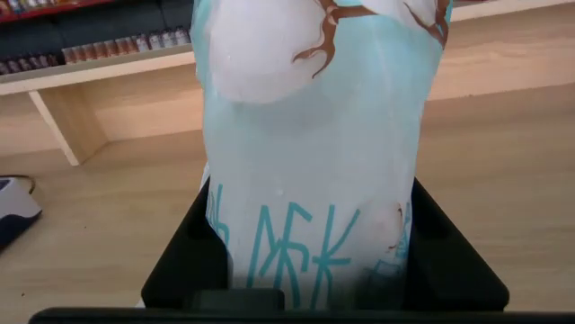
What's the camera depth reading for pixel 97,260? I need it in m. 0.352m
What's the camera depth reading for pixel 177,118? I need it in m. 0.619m
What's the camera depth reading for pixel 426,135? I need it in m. 0.486m
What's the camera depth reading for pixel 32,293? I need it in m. 0.324m
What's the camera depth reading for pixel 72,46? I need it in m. 2.075m
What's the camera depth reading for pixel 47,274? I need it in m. 0.345m
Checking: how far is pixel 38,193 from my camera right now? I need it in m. 0.512m
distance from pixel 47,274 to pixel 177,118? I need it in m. 0.359m
